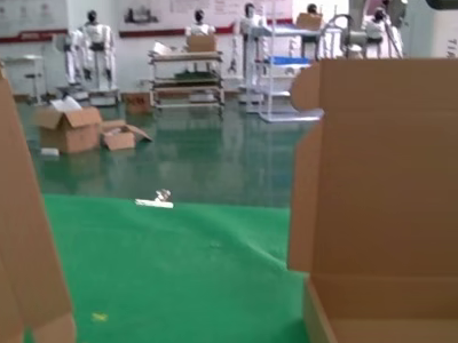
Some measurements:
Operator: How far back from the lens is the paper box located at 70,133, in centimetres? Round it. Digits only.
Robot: 267
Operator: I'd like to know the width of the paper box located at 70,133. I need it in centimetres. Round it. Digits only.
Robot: 24
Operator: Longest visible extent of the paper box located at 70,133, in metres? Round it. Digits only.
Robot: 0.38
